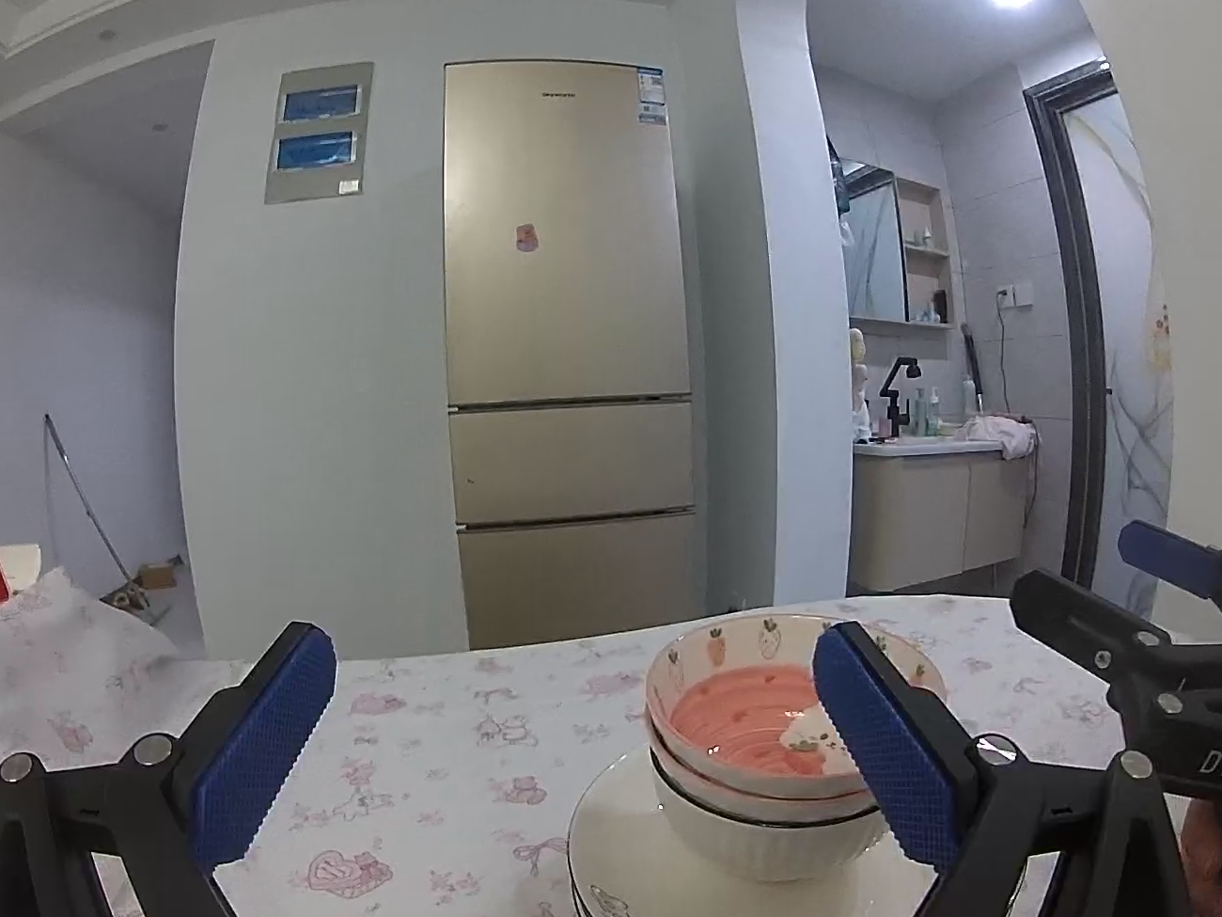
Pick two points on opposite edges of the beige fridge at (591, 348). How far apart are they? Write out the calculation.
True span ≈ 50.9 cm
Edge pixels: (448, 356), (686, 344)
Span in the image = √((686 − 448)² + (356 − 344)²) = 238 px
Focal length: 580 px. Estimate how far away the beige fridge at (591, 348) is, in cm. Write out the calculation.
Distance = focal length × true span / span in the image = 580 × 50.9 / 238 = 124.0 cm
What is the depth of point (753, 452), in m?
1.50
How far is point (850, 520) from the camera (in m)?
1.42
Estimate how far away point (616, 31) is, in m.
1.64
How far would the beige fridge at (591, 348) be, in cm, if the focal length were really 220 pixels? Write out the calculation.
Distance = focal length × true span / span in the image = 220 × 50.9 / 238 = 47.1 cm
